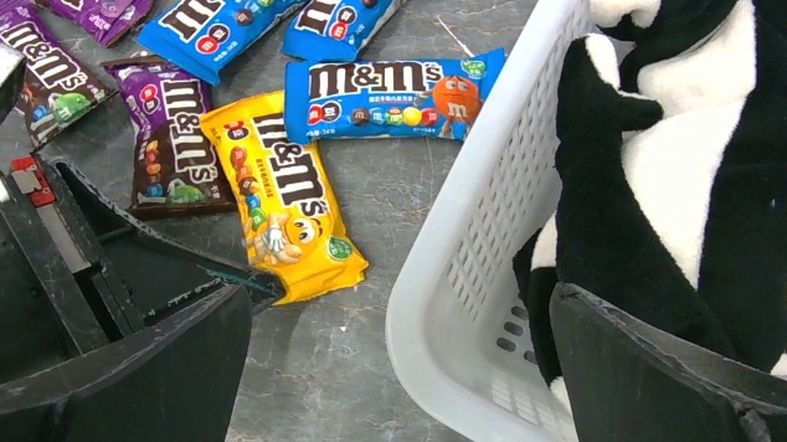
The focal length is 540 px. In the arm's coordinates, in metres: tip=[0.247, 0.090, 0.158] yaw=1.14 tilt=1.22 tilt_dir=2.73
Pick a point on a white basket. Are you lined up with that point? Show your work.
White basket: at (464, 258)
Going straight down, the gripper lands at: (406, 323)
Gap right in the image ≈ 0.023 m
Gap up in the image ≈ 0.031 m
Image right, in the arm's axes = (cos(yaw), sin(yaw)) = (cos(1.14), sin(1.14)) = (0.418, 0.909)
Image up, in the arm's axes = (-sin(yaw), cos(yaw)) = (-0.909, 0.418)
Move = gap right · image right + gap up · image up = 0.023 · (0.418, 0.909) + 0.031 · (-0.909, 0.418) = (-0.019, 0.034) m
Goal = tip + move = (0.247, 0.090) + (-0.019, 0.034) = (0.228, 0.124) m
Distance to move = √((-0.019)² + 0.034²) = 0.039 m
Lined up (within 0.02 m)? 0.039 ≥ 0.02, so no
